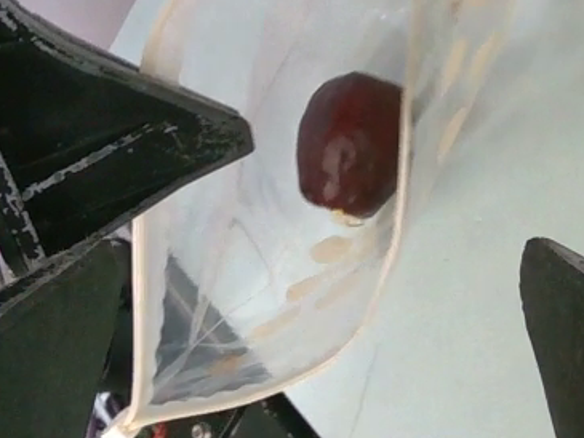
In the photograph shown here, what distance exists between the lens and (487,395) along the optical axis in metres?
0.381

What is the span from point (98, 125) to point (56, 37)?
0.093 ft

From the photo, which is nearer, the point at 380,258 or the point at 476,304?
the point at 476,304

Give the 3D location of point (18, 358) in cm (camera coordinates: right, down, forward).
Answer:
(-4.0, 2.0, 10.3)

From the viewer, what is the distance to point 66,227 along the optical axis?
20.6cm

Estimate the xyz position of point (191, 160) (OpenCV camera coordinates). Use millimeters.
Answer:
(-32, -19, 221)

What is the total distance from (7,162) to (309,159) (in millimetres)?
230

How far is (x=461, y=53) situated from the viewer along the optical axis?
412 millimetres

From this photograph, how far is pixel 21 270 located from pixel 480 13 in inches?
12.88

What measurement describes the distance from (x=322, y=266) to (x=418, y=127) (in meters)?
0.115

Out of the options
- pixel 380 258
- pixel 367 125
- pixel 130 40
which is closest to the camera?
pixel 367 125

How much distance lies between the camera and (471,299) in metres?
0.395

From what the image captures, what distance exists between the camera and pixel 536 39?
1.290 feet

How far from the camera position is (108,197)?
21.0cm

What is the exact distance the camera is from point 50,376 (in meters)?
0.115

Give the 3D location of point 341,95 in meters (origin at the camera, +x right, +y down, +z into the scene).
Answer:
(0.029, -0.072, 0.394)

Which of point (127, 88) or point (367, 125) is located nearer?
point (127, 88)

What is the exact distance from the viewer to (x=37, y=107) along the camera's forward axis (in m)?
0.189

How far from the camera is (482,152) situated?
0.404 metres

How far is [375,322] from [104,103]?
0.276 metres

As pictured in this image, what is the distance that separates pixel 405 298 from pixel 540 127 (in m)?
0.129

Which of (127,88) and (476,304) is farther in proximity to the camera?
(476,304)

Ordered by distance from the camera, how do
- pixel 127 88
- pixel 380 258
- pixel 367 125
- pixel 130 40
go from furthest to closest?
pixel 130 40 > pixel 380 258 > pixel 367 125 > pixel 127 88
